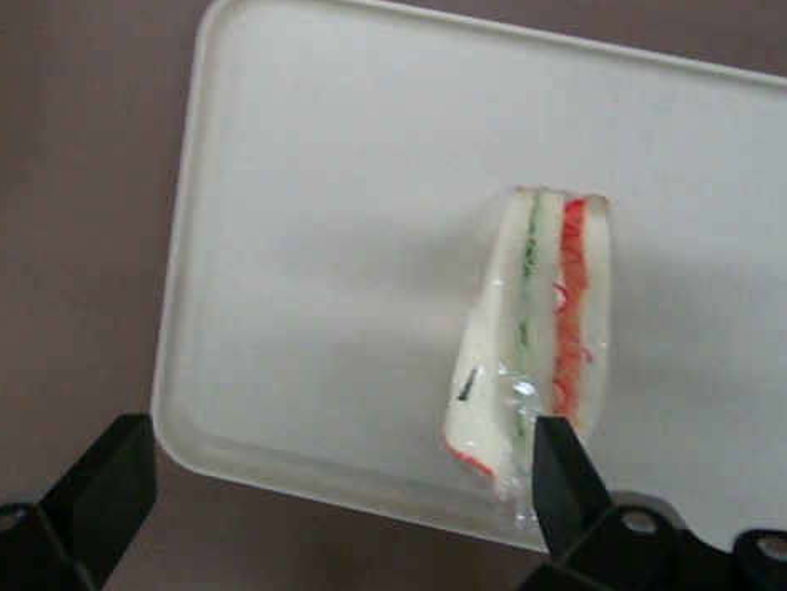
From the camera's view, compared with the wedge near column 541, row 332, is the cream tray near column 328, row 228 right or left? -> left
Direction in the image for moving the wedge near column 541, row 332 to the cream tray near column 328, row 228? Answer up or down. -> up
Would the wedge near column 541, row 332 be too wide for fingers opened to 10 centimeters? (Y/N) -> N
